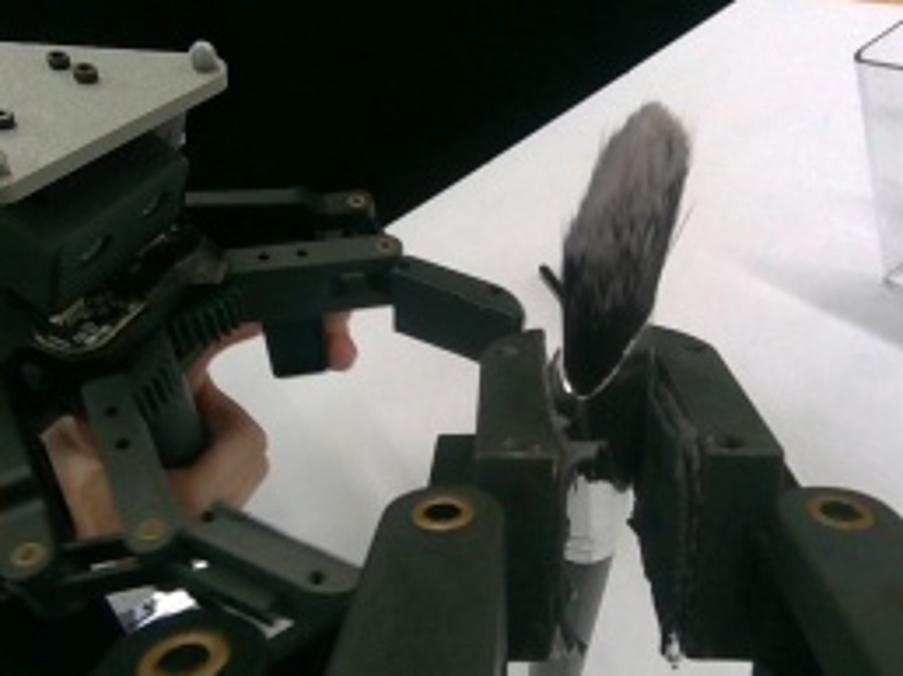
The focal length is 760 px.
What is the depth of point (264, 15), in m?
1.059
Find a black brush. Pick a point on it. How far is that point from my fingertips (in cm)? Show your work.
Where the fingertips would meet: at (579, 418), depth ~ 11.2 cm
Black brush: at (617, 243), depth ~ 8.3 cm
Ahead = object depth - fingertip depth = 8.3 - 11.2 = -2.9 cm
Right of the fingertips ~ 0.2 cm
Down from the fingertips ~ -2.1 cm
Straight-line distance = sqrt(ahead**2 + right**2 + down**2) = sqrt((-2.9)**2 + 0.2**2 + (-2.1)**2) = 3.6 cm
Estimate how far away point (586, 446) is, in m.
0.091
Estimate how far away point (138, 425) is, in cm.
16.8
